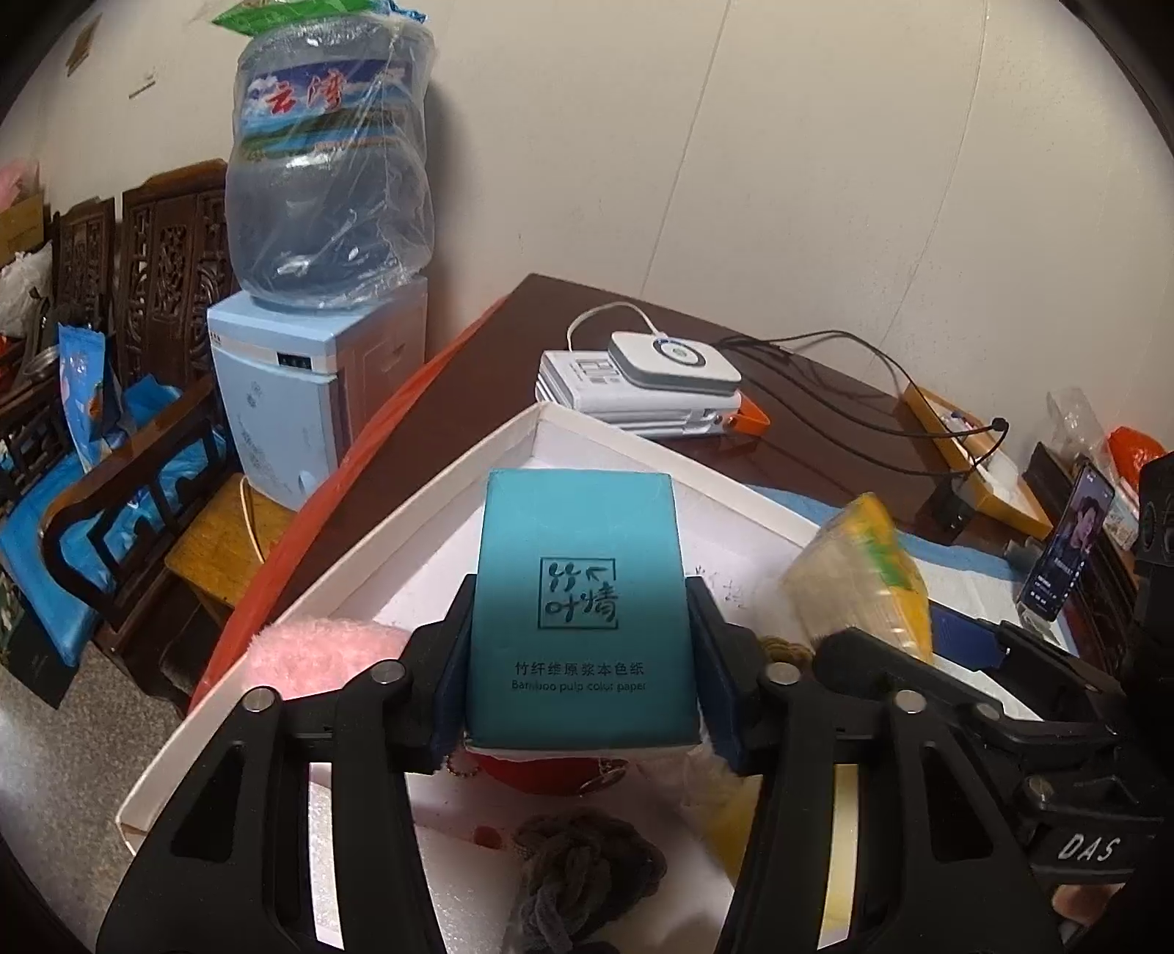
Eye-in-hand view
[request] Jaw opening for the teal tissue pack at [580, 654]?
[reply] approx. 4.8 cm
[request] Please report the distance between the lens and the teal tissue pack at [580, 654].
[reply] approx. 9.0 cm
